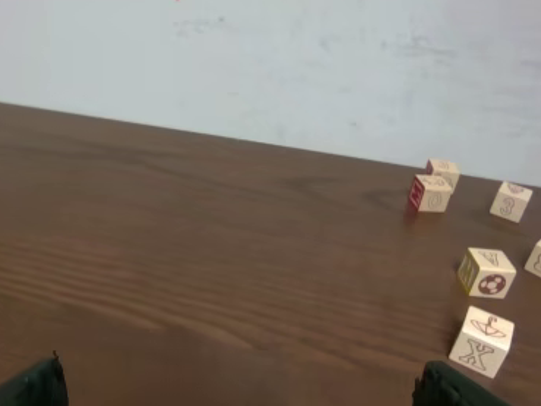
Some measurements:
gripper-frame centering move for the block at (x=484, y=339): 6.2 in to the right / 5.3 in down
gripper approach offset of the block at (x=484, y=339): 6.7 in
